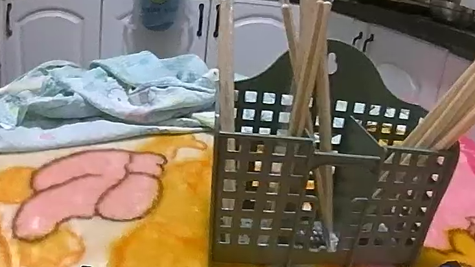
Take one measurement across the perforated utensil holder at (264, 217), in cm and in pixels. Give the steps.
Actual span ≈ 17.5 cm
Edge pixels: (333, 41), (333, 266)
Span in pixels = 266 − 41 = 225 px
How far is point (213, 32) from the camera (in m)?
1.447
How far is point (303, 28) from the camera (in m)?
0.259
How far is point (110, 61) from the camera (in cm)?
58.2
